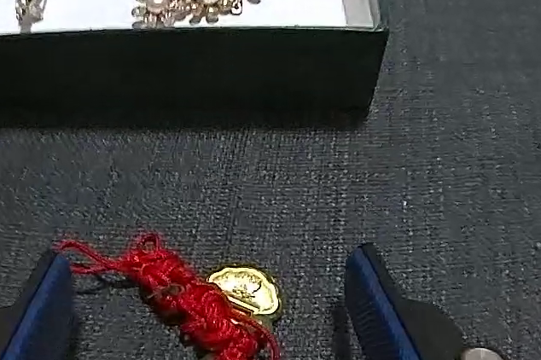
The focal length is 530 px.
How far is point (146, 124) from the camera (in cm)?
17.5
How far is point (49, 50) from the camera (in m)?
0.158
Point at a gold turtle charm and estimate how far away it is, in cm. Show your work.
Location: (247, 286)
Edges: (227, 267), (276, 317)
Size in the image = √((276 − 227)² + (317 − 267)²) = 70 px
Physical size ≈ 1.8 cm
Depth = focal length × physical size ÷ size in the image = 530 × 1.8 ÷ 70 = 13.6 cm
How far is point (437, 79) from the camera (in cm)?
18.1
